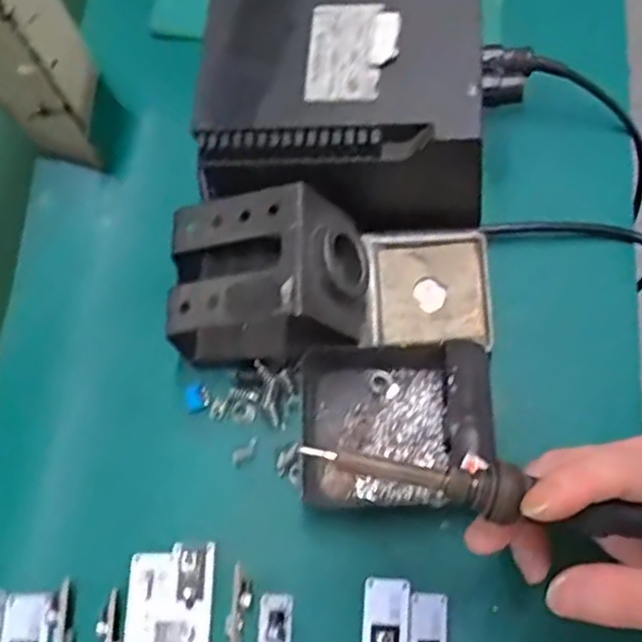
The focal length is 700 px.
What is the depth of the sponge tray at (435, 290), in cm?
38.0
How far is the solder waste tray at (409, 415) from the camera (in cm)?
34.8
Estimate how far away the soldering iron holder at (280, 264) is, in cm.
35.3
